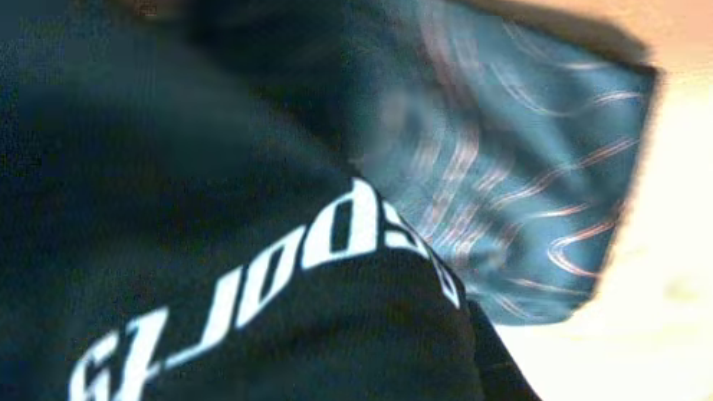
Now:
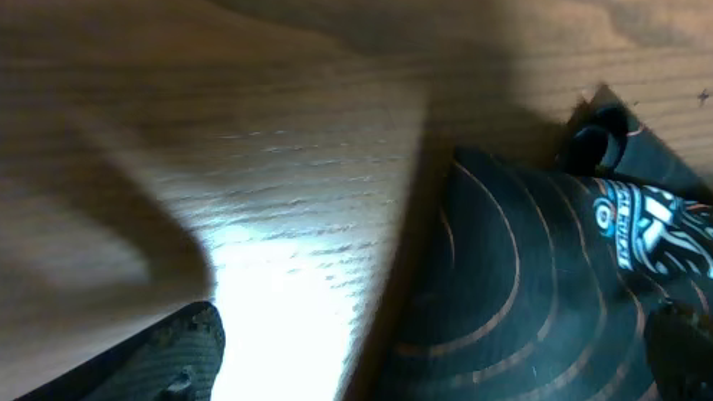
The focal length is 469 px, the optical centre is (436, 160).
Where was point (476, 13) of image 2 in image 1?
out of view
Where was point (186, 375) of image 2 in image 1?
on the gripper
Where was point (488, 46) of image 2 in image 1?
out of view
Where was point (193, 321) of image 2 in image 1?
on the gripper
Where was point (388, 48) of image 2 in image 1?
out of view
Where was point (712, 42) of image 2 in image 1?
out of view
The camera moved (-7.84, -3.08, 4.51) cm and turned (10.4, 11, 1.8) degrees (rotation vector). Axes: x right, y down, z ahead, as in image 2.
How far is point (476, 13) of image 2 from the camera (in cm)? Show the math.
Same point in image 1: out of view, so can't triangulate
Depth by eye ≈ 11.4 cm
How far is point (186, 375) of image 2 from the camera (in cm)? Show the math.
Same point in image 1: it moves with the camera, so can't triangulate
Depth by eye ≈ 8.2 cm
